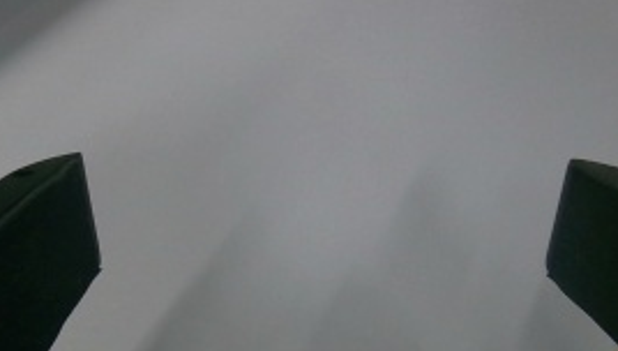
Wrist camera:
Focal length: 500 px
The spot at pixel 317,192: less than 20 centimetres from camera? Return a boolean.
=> true
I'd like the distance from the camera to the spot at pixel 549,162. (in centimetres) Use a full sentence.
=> From the viewpoint of this photo, the spot at pixel 549,162 is 15.2 centimetres away.
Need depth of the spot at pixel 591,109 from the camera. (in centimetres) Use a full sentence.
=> From the viewpoint of this photo, the spot at pixel 591,109 is 16.3 centimetres away.
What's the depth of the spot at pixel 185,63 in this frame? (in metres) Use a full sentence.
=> Looking through the camera, the spot at pixel 185,63 is about 0.167 metres away.
